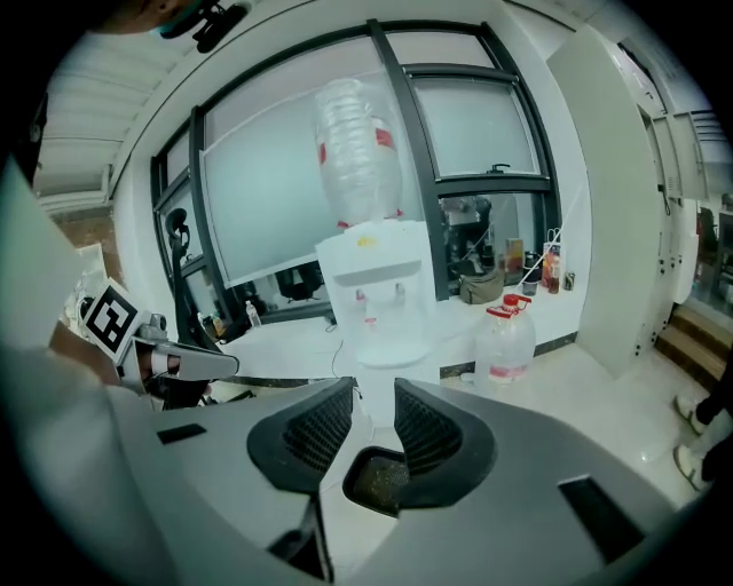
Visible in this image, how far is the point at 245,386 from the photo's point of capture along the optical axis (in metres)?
1.129

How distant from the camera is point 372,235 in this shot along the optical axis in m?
0.422

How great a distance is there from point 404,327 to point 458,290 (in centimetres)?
69.8

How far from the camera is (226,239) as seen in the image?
1132 millimetres

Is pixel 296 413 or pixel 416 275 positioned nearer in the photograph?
pixel 296 413

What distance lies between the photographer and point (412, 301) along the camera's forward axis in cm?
50.0

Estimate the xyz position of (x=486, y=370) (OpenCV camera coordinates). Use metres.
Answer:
(0.517, 0.347, 0.648)

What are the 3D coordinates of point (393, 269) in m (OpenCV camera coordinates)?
(0.062, -0.061, 0.454)

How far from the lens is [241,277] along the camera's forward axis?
123.6 cm

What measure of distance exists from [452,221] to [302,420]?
128.1cm

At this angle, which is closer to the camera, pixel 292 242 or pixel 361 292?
pixel 361 292

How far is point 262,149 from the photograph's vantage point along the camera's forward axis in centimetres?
88.7

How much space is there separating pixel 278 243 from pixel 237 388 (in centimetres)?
122.9

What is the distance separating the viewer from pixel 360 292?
18.35 inches

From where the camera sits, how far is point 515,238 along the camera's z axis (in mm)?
1085

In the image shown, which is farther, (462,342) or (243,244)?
(243,244)

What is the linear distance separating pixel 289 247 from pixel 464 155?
4.242 feet

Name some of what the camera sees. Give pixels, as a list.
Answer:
- container (377, 482)
